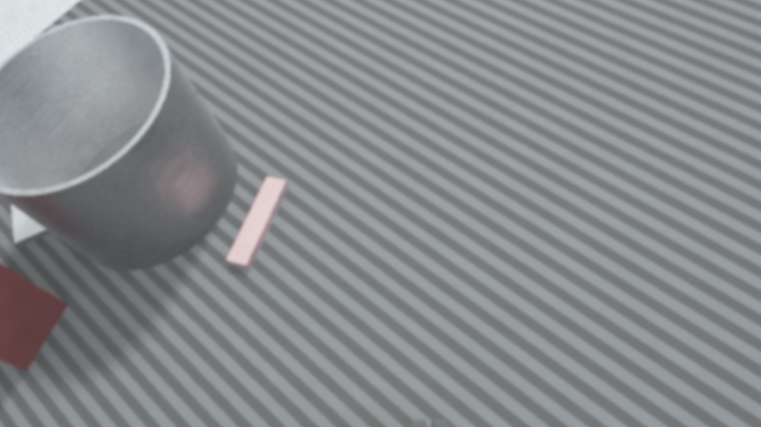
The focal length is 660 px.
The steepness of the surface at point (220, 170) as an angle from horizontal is 89°.
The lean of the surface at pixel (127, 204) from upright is 0°.
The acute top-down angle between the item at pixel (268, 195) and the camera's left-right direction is 70°.
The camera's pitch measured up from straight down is 32°.
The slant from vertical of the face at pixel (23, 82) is 0°.
